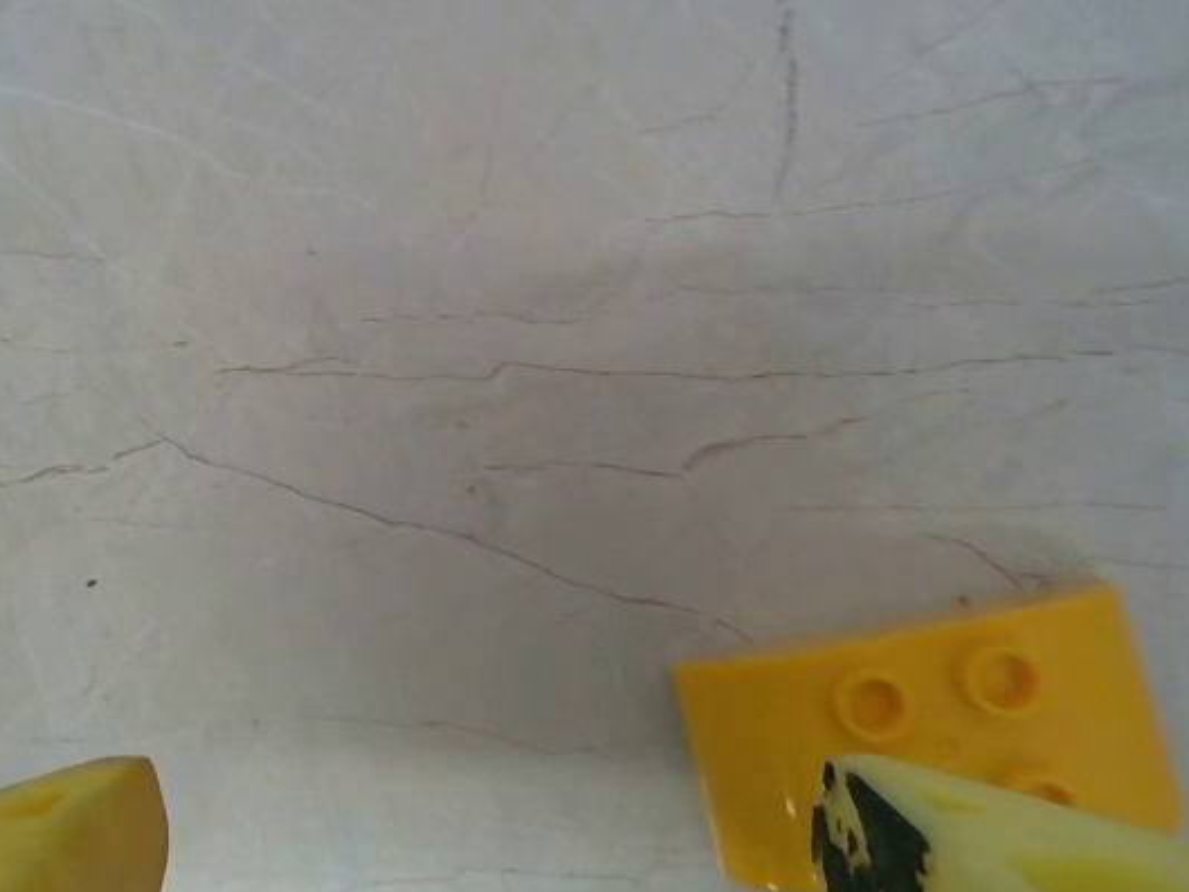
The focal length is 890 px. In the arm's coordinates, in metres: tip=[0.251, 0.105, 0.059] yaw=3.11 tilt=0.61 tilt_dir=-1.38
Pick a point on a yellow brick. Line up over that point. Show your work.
Yellow brick: pixel (911, 738)
Going straight down, the gripper lands at: (532, 730)
Gap right in the picture ≈ 0.051 m
Gap up in the picture ≈ 0.003 m
Picture right, in the arm's axes = (cos(yaw), sin(yaw)) = (cos(3.11), sin(3.11)) = (-1.000, 0.032)
Picture up, in the arm's axes = (-sin(yaw), cos(yaw)) = (-0.032, -1.000)
Move = gap right × picture right + gap up × picture up = 0.051 × (-1.000, 0.032) + 0.003 × (-0.032, -1.000) = (-0.051, -0.001) m
Goal = tip + move = (0.251, 0.105) + (-0.051, -0.001) = (0.200, 0.104) m
Length of the move = √((-0.051)² + (-0.001)²) = 0.051 m
Already lined up (within 0.02 m)? 0.051 ≥ 0.02, so no
